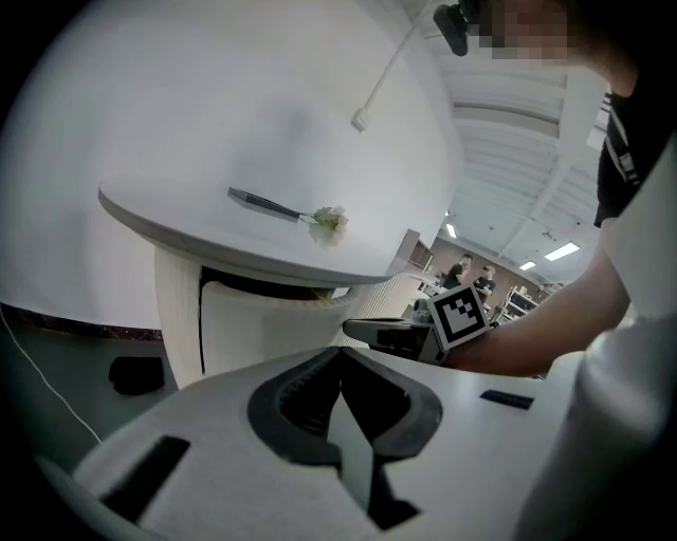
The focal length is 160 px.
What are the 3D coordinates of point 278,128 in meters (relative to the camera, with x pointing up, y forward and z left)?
(0.545, 0.473, 0.232)

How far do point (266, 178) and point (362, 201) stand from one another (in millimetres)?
585

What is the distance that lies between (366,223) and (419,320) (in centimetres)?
94.5

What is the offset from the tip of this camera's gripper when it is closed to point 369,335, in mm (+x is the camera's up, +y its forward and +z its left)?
(-40, 104, -35)

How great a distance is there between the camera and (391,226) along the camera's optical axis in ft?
4.196

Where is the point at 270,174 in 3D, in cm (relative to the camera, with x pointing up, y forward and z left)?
(37.6, 55.1, 27.3)

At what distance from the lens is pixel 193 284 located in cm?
15.0

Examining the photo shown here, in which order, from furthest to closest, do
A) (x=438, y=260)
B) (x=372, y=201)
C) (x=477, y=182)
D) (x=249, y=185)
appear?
1. (x=438, y=260)
2. (x=477, y=182)
3. (x=372, y=201)
4. (x=249, y=185)

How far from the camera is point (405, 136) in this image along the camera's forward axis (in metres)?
0.893

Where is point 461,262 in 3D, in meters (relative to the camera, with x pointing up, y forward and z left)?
(0.156, 3.113, -2.791)

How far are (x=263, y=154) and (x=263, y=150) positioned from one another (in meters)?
0.016

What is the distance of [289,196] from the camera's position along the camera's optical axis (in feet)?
2.114

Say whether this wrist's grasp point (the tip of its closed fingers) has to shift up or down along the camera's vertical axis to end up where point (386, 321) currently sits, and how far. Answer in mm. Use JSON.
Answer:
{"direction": "down", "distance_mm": 27}

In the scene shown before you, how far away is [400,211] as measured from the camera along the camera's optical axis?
1261 millimetres

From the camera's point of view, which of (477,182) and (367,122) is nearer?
(367,122)

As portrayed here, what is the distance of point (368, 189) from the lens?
92.3 cm

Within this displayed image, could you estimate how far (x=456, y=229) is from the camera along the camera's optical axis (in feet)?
16.054

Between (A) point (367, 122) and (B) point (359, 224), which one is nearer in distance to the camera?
(A) point (367, 122)

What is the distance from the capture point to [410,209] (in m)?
1.364

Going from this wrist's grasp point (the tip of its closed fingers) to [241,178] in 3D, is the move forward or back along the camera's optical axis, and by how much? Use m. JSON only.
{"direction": "forward", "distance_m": 0.380}

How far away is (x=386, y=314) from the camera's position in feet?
2.728

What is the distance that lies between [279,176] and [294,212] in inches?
11.88

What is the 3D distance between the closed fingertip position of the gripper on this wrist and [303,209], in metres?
0.720

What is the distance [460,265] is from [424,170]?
2.809 m

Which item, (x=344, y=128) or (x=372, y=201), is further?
(x=372, y=201)

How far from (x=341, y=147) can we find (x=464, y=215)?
15.415 ft

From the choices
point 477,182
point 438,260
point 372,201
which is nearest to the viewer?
point 372,201
